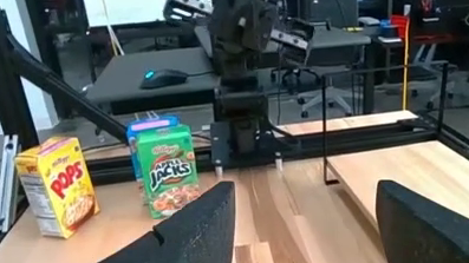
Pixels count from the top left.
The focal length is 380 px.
The green cereal box @ (165,143) sits twenty inches from the camera.
The yellow cereal box @ (50,164) lies at roughly twenty inches from the camera.
Based on the photo, the length of the yellow cereal box @ (50,164) is estimated at five inches.
